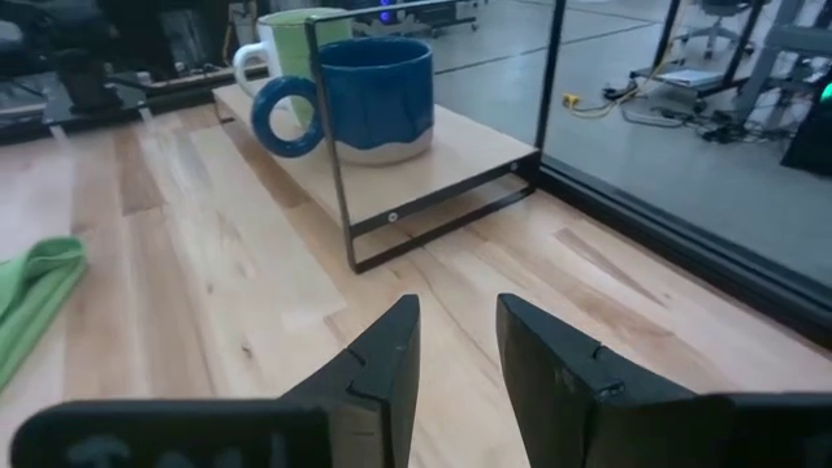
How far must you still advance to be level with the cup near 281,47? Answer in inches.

12.8 inches

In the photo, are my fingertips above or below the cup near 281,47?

below

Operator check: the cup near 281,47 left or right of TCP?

left

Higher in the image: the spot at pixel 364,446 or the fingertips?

the fingertips

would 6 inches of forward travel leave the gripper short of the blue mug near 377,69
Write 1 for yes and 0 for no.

1

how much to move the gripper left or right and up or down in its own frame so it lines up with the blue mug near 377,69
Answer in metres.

left: 0.042 metres / up: 0.062 metres

